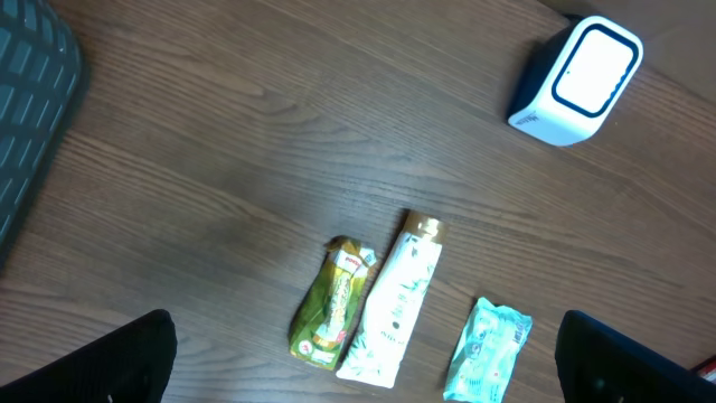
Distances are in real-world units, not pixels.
Pixel [209, 252] lies at a distance from pixel [605, 149] of about 0.52 metres.
The z-distance from the camera to pixel [616, 381] is 0.07 metres.
For pixel [535, 193] versus pixel [195, 22], closer to the camera is pixel [195, 22].
Along the camera's viewing axis, pixel [605, 149] is 0.49 metres out.
The distance between the lens and pixel [209, 252] is 0.40 metres.
The distance from the camera to pixel [252, 265] comes out to 0.41 metres.
